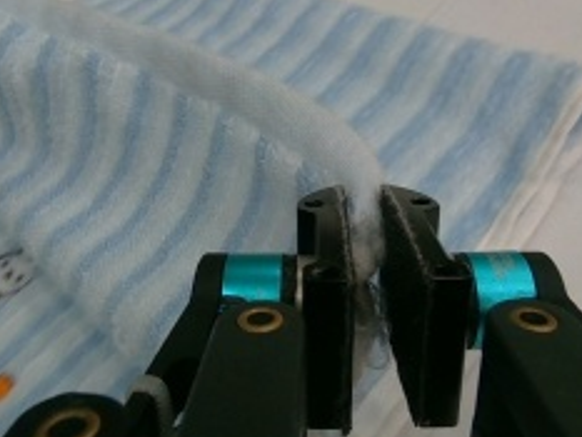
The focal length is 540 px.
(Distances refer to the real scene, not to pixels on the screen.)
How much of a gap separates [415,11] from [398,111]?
0.07 metres

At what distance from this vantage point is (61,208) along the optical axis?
7.28 inches

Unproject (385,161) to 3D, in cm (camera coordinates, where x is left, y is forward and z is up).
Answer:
(-3.3, 18.7, 2.0)

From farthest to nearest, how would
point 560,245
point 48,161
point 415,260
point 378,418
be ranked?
point 48,161, point 560,245, point 378,418, point 415,260

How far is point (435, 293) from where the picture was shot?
0.07m

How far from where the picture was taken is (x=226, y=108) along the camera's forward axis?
0.15 metres

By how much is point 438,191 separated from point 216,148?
0.245 feet

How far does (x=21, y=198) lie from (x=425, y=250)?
160mm

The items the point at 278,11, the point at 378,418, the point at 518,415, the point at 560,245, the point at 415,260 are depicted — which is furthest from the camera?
the point at 278,11

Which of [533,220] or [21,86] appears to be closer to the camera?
[533,220]

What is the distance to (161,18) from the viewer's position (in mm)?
275

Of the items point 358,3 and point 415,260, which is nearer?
point 415,260

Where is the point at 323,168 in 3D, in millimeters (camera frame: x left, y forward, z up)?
(-8, 126, 12)

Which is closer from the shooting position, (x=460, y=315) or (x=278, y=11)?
(x=460, y=315)

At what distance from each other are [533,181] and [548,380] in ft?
0.42

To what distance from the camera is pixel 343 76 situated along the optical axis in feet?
0.72

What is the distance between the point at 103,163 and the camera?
0.581ft

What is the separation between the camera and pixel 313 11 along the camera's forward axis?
239 millimetres

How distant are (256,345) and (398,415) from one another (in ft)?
0.29

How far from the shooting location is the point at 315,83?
21.9cm

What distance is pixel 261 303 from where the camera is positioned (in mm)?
71

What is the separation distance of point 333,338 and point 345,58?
16.9cm

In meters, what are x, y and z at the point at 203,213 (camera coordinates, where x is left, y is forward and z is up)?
(0.024, 0.152, 0.001)
